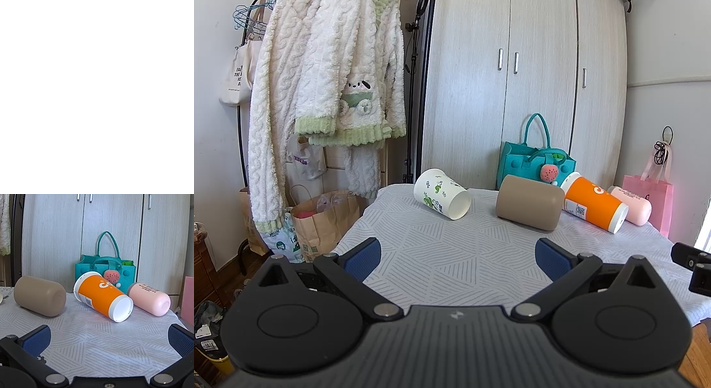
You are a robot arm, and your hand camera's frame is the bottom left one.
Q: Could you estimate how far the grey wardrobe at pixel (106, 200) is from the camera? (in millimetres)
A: It's about 990 millimetres away.
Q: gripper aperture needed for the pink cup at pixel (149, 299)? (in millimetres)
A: It's about 59 millimetres across.
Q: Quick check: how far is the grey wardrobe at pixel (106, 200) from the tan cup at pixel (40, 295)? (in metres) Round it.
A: Approximately 0.83 metres.
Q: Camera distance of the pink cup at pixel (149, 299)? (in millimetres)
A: The camera is 428 millimetres from the pink cup at pixel (149, 299).
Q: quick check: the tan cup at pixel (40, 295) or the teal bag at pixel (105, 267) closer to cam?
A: Going with the tan cup.
